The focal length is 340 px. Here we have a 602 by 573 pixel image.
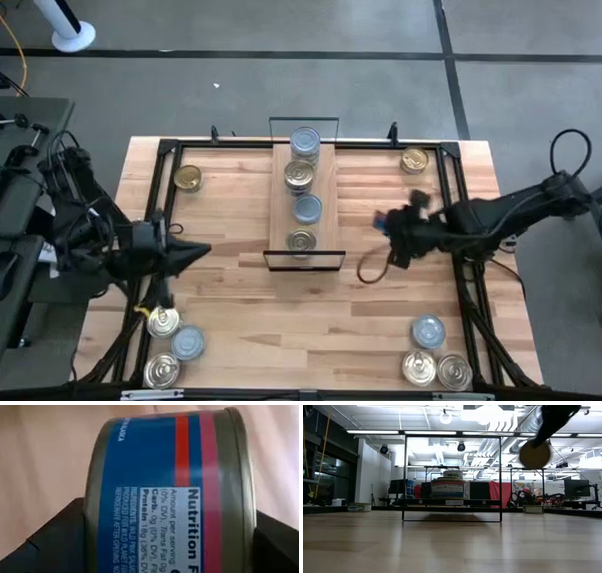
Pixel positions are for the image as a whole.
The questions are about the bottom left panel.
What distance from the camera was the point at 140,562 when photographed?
0.084m

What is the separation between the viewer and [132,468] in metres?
0.089

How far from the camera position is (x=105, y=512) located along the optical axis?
0.086 metres

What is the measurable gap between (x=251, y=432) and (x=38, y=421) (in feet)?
0.725

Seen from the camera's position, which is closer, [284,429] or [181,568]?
[181,568]

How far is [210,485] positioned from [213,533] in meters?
0.012

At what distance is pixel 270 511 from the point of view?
0.358 meters

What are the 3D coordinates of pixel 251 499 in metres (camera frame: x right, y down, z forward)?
(0.025, 0.002, 0.085)

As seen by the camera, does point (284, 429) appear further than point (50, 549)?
Yes

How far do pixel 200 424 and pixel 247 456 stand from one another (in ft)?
0.053

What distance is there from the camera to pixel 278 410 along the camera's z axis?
0.381 metres

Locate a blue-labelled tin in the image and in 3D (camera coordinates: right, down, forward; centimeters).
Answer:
[168,540], at (0.4, 1.2, 8.3)

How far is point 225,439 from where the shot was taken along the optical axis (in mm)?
91

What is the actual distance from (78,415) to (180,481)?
231 millimetres

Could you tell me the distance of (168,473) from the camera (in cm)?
8.7

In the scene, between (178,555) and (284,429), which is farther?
(284,429)

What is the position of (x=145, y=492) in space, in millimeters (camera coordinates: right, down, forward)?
(-1, 1, 86)

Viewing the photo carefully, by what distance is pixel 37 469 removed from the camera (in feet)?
0.909
